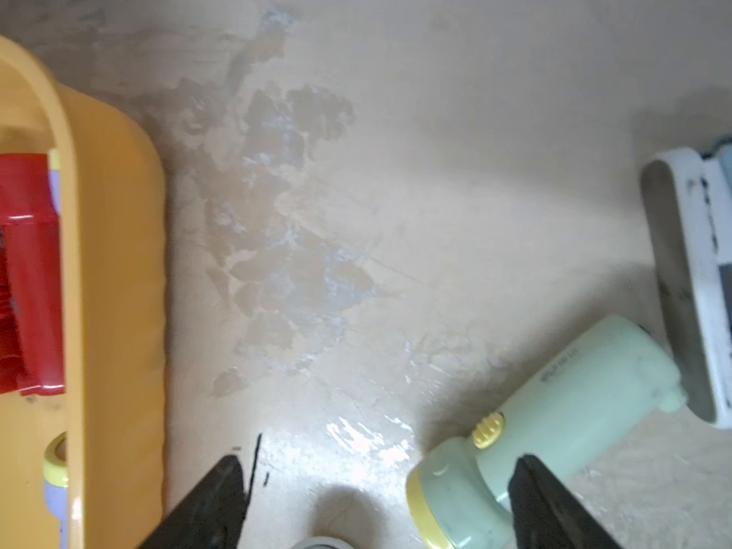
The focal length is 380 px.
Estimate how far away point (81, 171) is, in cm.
15.2
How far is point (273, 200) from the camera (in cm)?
20.9
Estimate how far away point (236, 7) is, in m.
0.205
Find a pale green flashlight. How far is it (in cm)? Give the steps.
Position in the image: (563, 400)
Edges: (421, 537), (661, 346)
Apparent size = √((661 − 421)² + (537 − 346)²) = 307 px
Real size ≈ 12.1 cm
Depth = focal length × real size / apparent size = 380 × 12.1 / 307 = 15.0 cm
